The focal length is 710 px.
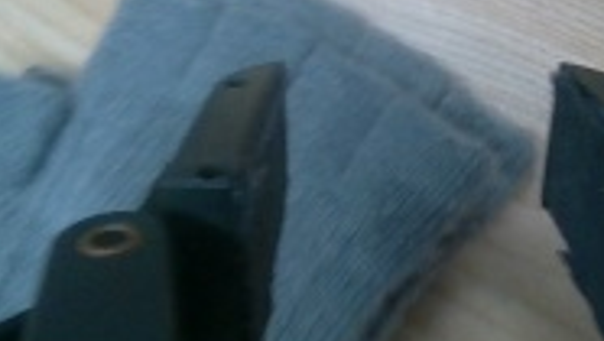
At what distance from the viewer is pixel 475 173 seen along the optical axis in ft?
0.40

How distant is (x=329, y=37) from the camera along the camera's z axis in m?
0.14

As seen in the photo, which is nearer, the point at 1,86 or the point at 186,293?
the point at 186,293

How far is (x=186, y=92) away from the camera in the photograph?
0.459ft

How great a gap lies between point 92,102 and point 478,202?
7.7 centimetres

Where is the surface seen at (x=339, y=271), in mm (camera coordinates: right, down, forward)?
(6, 16, 118)

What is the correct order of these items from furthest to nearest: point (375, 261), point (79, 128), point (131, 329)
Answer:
point (79, 128), point (375, 261), point (131, 329)

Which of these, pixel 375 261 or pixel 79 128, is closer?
pixel 375 261

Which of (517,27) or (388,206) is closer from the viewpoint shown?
(388,206)

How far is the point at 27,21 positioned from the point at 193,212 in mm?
140

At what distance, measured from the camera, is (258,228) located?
80 mm

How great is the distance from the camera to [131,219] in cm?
7.4

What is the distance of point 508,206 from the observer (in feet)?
0.47

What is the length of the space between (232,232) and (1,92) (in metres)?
0.09

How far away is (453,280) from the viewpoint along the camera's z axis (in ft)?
0.47

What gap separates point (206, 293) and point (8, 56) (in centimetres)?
13.7

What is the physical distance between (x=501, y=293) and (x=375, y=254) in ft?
0.13

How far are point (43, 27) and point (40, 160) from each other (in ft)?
0.22

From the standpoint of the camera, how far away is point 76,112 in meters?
0.14

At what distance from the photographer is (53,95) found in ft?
0.47

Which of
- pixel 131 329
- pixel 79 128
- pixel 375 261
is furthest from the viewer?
pixel 79 128

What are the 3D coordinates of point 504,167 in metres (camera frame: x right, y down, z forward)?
(0.040, -0.001, 0.138)

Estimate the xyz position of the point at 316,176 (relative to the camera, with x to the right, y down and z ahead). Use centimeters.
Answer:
(0.3, 0.1, 12.5)
